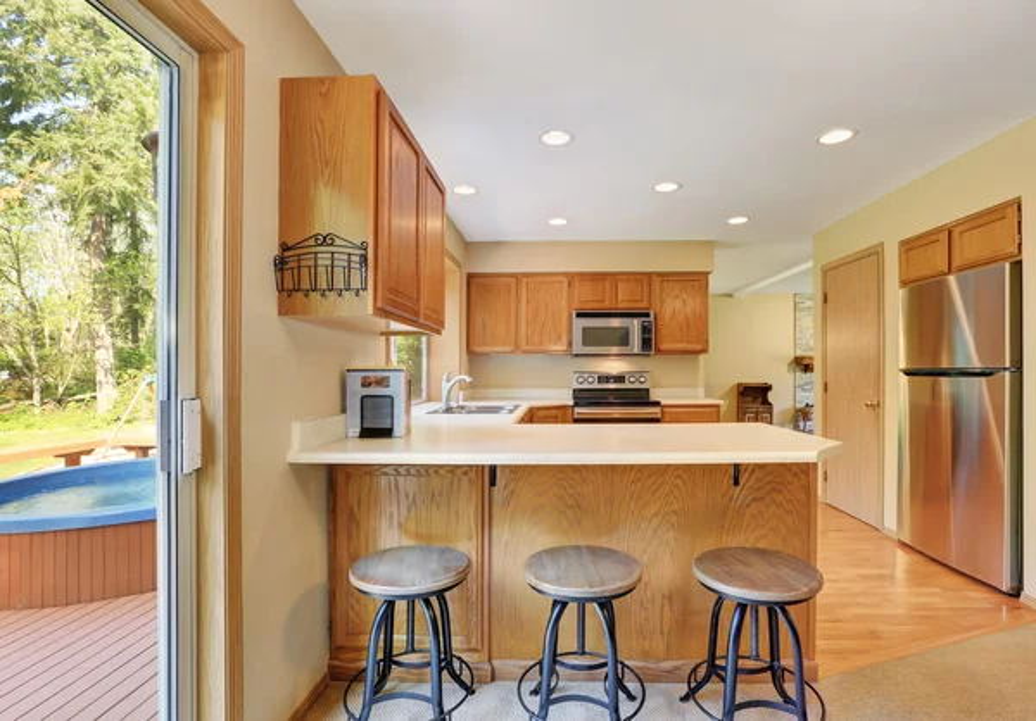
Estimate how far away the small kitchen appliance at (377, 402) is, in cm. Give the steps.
Edge pixels: (377, 367), (377, 437)
True size: about 27.8 cm
Size in the image = 437 - 367 = 70 px
Focal length: about 510 px
Distance from the camera = focal length * true size / size in the image = 510 * 27.8 / 70 = 202.5 cm
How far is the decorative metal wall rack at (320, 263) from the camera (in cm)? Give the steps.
Edge pixels: (273, 263), (368, 263)
True size: about 28.7 cm
Size in the image = 368 - 273 = 95 px
Distance from the camera = focal length * true size / size in the image = 510 * 28.7 / 95 = 154.1 cm
